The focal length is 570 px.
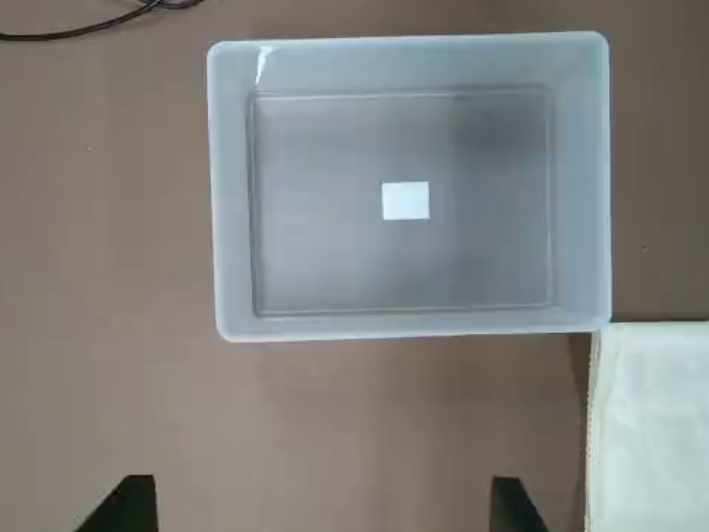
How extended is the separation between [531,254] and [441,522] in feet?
0.932

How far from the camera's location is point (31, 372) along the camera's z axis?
1.845ft

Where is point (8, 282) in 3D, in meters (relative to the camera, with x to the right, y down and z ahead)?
(-0.345, 0.016, 0.564)

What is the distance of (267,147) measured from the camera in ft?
1.859

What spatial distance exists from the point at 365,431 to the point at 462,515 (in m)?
0.130

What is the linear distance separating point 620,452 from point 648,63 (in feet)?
1.258

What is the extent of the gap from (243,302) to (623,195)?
1.257 feet

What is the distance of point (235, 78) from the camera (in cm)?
50.9

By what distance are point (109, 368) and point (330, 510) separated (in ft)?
0.866

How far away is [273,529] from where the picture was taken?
1.834ft

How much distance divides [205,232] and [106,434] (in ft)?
0.746

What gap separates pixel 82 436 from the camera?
22.09 inches

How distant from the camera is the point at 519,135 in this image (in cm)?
56.5

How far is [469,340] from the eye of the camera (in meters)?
0.560

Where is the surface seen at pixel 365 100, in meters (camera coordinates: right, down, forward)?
(0.011, -0.161, 0.566)

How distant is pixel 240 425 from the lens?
561 millimetres

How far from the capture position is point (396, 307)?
56.4 cm

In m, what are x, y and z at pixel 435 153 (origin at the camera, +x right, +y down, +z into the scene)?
(0.080, -0.110, 0.565)
